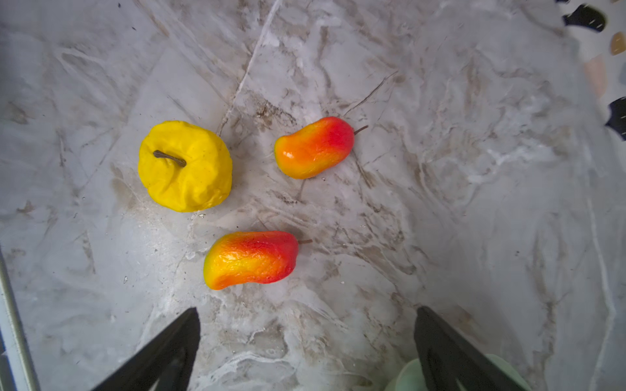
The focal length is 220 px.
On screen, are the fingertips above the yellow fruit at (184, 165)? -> No.
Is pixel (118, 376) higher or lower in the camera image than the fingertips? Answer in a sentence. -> In the camera image, pixel (118, 376) appears lower than the fingertips.
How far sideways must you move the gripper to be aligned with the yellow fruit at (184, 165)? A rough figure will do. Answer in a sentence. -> Taken left-right from the claw, the yellow fruit at (184, 165) is located 9 cm left.
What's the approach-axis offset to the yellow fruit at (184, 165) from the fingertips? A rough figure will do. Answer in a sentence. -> Along the tool axis, the yellow fruit at (184, 165) sits beyond the tool tip by 9 cm.
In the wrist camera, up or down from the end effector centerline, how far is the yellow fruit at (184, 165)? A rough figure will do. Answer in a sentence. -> In the wrist view, the vertical jog that puts the tool tip in line with the yellow fruit at (184, 165) is 3 cm up.
